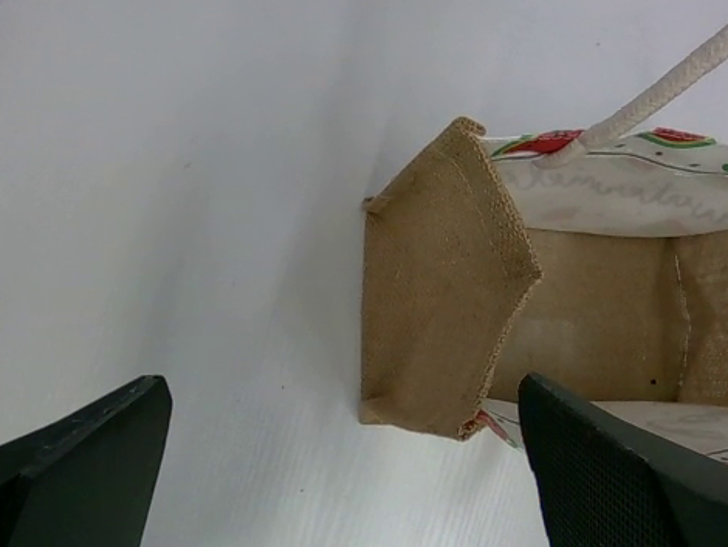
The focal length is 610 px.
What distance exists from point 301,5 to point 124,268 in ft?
0.678

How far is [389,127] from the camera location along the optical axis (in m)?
0.404

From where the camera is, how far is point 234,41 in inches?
15.47

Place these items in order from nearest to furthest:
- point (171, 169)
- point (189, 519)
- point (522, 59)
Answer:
1. point (189, 519)
2. point (171, 169)
3. point (522, 59)

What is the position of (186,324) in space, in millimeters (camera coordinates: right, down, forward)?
(-107, 31, 357)

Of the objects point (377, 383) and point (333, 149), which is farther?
point (333, 149)

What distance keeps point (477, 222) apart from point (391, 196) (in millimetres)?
90

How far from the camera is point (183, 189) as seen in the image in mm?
371

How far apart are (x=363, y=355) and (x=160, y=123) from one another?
0.191 metres

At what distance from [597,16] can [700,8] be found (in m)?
0.084

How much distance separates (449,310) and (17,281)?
24.9 cm

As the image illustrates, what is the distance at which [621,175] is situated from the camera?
0.304m

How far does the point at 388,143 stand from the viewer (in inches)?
15.83

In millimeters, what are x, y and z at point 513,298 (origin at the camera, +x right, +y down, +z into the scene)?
(57, 10, 236)

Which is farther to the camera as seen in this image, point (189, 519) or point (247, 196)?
point (247, 196)

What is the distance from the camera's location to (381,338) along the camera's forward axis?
359mm

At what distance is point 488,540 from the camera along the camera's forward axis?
0.372m

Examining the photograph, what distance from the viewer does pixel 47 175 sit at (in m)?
0.356

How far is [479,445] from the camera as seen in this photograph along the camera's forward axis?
381 millimetres

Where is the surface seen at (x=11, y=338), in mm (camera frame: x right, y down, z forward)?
(-204, 37, 337)

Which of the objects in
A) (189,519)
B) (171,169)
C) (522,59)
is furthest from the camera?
(522,59)

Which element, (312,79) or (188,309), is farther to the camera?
(312,79)

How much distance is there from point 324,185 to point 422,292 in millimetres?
109
